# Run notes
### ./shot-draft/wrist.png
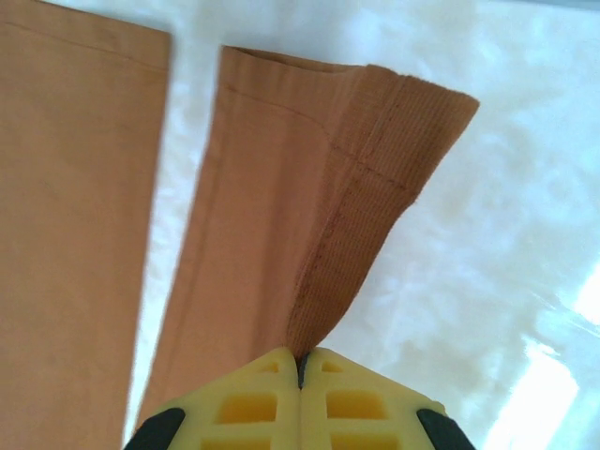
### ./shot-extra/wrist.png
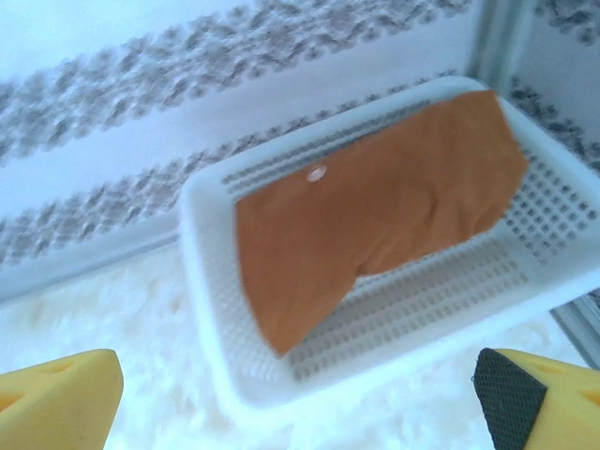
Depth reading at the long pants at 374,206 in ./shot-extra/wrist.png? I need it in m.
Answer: 0.325 meters
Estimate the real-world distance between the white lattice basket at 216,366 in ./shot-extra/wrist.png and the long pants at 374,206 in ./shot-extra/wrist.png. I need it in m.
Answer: 0.184 meters
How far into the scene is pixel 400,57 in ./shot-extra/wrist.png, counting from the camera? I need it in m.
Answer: 0.400 meters
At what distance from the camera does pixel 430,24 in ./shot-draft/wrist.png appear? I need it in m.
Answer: 0.160 meters
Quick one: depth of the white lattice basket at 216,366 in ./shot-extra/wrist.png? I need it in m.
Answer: 0.275 meters
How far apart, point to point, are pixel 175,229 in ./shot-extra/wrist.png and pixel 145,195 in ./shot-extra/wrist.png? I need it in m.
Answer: 0.063 meters
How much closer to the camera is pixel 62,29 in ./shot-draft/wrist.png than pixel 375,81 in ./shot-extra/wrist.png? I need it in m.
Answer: 0.174 meters
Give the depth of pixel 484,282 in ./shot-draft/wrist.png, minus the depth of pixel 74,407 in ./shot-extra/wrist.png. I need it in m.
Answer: 0.097 meters
